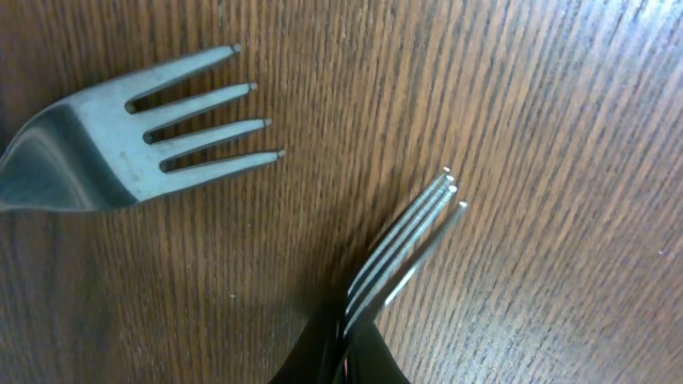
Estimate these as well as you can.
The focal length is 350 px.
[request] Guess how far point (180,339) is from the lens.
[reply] Point (180,339) sits 10.2 cm from the camera.
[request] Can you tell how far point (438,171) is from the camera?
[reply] Looking through the camera, point (438,171) is about 7.8 cm away.
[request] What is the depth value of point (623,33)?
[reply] The z-distance from the camera to point (623,33) is 6.6 cm.
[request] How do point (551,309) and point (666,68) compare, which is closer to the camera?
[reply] Between point (551,309) and point (666,68), the one that comes first in depth is point (666,68).
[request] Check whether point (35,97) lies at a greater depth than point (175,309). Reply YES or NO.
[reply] NO
